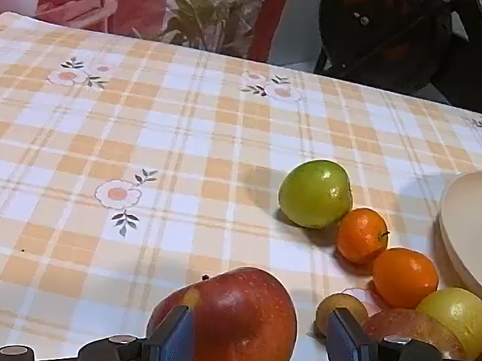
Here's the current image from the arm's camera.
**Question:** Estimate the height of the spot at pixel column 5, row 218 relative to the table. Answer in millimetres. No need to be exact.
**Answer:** about 0 millimetres

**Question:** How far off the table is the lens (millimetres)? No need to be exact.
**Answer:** about 213 millimetres

